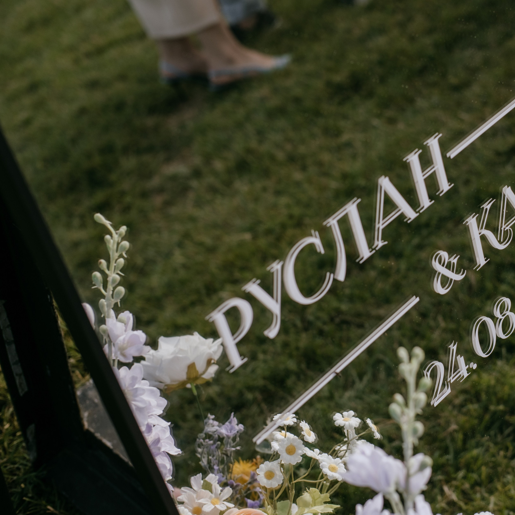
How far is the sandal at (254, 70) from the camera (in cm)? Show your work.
Opposite edges: (208, 79), (289, 61)
Physical span ≈ 23.6 cm
Apparent span = √((289 − 208)² + (79 − 61)²) = 83 px
Focal length ≈ 1240 px
Distance from the camera = focal length × physical span / apparent span = 1240 × 23.6 / 83 = 352.6 cm
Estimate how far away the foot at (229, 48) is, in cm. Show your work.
Opposite edges: (206, 62), (276, 57)
Physical span ≈ 19.7 cm
Apparent span = √((276 − 206)² + (62 − 57)²) = 70 px
Distance from the camera = focal length × physical span / apparent span = 1240 × 19.7 / 70 = 349.0 cm
